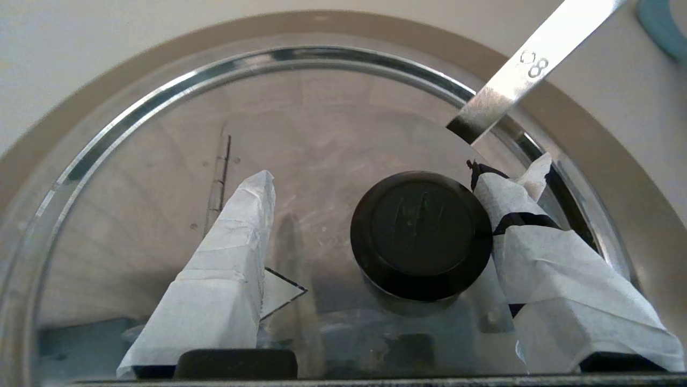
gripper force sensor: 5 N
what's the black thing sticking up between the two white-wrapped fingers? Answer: a lid knob
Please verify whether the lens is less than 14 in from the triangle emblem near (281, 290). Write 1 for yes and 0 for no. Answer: 1
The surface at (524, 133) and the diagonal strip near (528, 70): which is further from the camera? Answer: surface at (524, 133)
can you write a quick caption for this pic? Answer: a gripper with white-wrapped fingers reaches down over a shiny lid with a black knob.
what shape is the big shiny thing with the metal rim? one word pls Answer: round
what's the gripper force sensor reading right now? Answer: the gripper force sensor reads 5 N.
